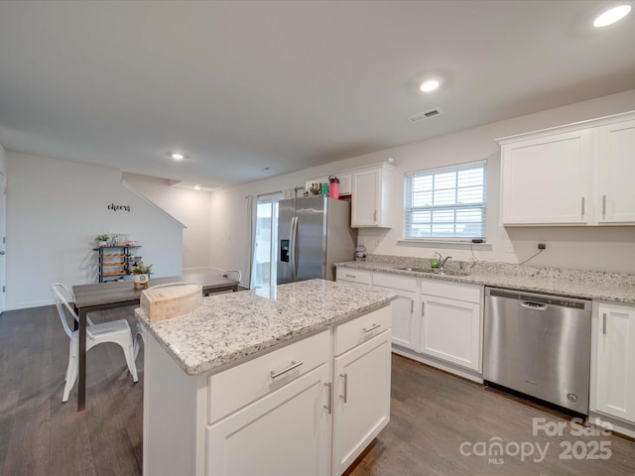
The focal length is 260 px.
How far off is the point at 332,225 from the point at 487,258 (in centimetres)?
177

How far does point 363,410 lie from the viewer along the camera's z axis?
1.41m

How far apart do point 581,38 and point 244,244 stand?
5.94m

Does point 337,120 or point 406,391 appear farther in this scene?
point 337,120

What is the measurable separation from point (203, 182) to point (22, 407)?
16.6 feet

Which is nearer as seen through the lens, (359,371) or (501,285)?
(359,371)

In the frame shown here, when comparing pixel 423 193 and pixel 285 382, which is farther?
pixel 423 193

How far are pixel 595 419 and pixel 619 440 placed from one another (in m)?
0.13

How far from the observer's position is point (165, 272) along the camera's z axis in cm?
556

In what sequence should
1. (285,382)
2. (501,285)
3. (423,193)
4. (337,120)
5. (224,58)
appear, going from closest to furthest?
(285,382) → (224,58) → (501,285) → (337,120) → (423,193)

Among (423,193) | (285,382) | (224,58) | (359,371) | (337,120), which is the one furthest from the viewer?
(423,193)

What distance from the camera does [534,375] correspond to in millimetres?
2012

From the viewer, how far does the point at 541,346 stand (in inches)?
77.9

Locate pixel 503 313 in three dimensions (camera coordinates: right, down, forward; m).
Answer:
(1.51, 0.61, 2.14)

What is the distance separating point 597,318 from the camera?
1.76m

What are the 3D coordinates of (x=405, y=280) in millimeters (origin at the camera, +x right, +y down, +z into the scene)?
(908, 436, 2730)

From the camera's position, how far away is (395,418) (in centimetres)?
184

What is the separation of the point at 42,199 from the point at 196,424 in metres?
5.51

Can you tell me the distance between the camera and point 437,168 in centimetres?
311

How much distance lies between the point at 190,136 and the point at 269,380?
3151 mm

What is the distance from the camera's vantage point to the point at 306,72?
1915 mm

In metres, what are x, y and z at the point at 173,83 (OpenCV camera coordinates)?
(-1.14, -1.21, 2.08)

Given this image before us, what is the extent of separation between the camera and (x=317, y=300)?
4.74ft
